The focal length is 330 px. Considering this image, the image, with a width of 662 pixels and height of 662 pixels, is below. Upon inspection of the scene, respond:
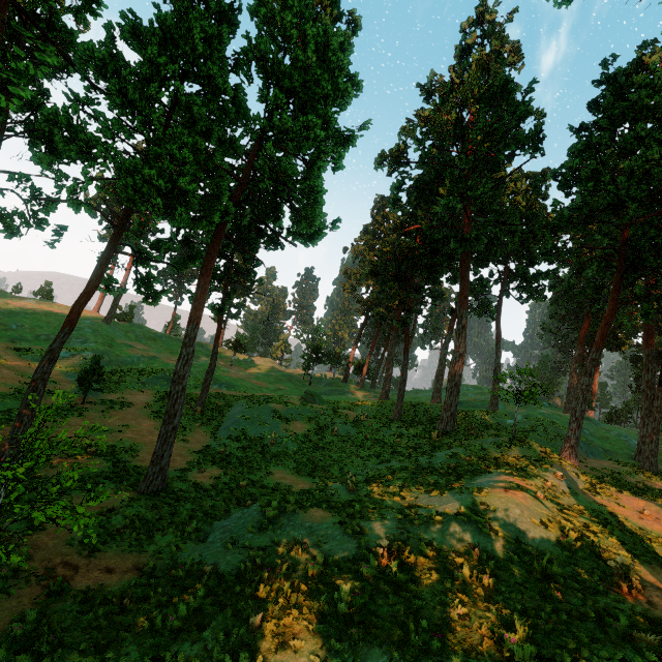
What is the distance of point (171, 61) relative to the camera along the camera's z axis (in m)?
14.4

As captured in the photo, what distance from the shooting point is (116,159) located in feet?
43.3

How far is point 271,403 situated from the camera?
2798cm

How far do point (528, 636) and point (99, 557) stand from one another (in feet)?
38.7

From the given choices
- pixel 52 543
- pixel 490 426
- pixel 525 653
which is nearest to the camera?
pixel 525 653

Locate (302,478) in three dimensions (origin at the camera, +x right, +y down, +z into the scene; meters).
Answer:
(-1.54, 7.98, 17.92)

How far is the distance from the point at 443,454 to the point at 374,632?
46.7ft

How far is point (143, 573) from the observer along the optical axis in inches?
393

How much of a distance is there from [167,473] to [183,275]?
59591 mm

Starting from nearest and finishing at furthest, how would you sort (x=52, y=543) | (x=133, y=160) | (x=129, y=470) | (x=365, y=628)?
(x=365, y=628) < (x=52, y=543) < (x=133, y=160) < (x=129, y=470)

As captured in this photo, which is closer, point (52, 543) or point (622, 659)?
point (622, 659)

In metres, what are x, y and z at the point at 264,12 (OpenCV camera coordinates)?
(-3.06, -14.61, 15.20)

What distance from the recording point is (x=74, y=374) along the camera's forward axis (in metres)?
27.7

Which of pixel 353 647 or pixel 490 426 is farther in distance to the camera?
pixel 490 426

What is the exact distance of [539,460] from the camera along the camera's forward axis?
60.9 ft

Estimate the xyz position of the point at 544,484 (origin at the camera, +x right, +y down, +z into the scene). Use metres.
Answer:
(9.02, 6.49, 13.98)

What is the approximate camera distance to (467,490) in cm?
1280

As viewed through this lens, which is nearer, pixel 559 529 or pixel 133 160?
pixel 559 529

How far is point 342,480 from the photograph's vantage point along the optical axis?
667 inches

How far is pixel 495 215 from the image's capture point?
107 ft

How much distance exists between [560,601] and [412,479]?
859cm

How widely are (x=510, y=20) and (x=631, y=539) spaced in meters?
42.7

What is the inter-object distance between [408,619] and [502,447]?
52.4 ft
